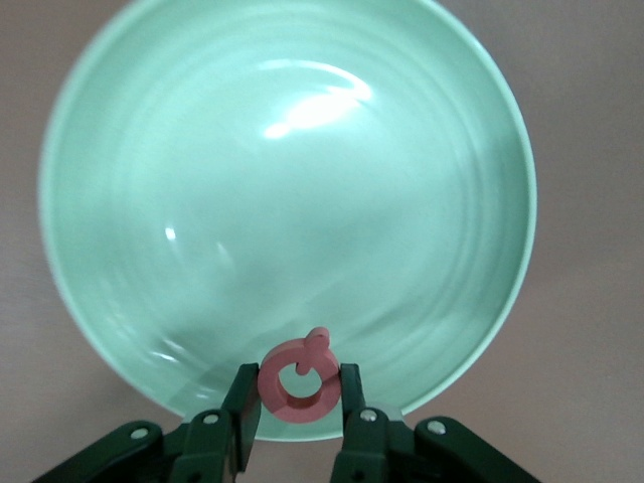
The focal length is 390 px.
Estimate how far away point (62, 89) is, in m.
0.16
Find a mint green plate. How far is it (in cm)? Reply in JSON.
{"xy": [292, 201], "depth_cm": 17.6}
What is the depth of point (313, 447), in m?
0.21
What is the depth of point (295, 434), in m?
0.18
